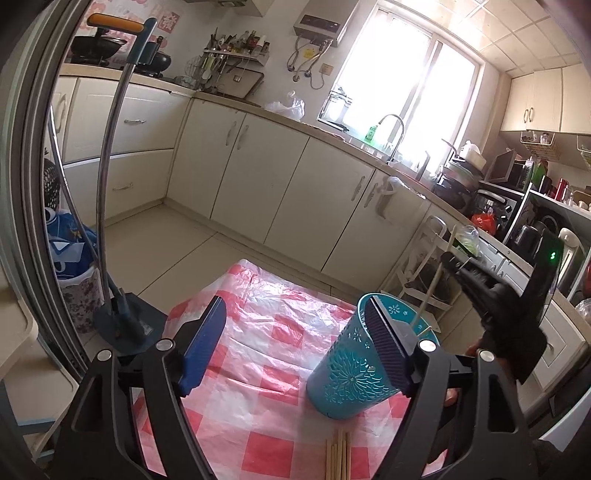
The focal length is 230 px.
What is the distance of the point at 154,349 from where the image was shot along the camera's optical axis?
2.68 inches

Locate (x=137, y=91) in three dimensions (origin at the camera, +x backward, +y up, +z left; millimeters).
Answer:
(-651, 650, 683)

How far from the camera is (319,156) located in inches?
43.09

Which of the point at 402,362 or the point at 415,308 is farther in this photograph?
the point at 415,308

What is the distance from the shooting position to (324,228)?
1.230 m

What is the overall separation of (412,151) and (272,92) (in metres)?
1.171

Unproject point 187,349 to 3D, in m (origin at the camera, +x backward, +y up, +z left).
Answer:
(-0.074, -0.042, 0.041)

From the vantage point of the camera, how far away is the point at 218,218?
132.6 cm

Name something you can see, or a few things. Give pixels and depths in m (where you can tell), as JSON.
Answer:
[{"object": "red-checked tablecloth", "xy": [259, 332], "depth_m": 0.338}, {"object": "blue bag", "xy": [70, 265]}, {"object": "teal cut-out holder", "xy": [347, 373], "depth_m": 0.216}, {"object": "wooden chopstick", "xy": [430, 288]}, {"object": "long-handled dustpan", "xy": [122, 325], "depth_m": 0.483}]

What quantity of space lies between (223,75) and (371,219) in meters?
1.465

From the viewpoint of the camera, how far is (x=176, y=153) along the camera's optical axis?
120.0 centimetres

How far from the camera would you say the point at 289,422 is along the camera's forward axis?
8.69 inches

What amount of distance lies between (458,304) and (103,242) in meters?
1.478

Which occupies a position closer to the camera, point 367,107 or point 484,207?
point 484,207

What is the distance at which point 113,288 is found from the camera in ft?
1.665

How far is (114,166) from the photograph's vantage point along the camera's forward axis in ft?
2.524

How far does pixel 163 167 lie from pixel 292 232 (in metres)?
0.881
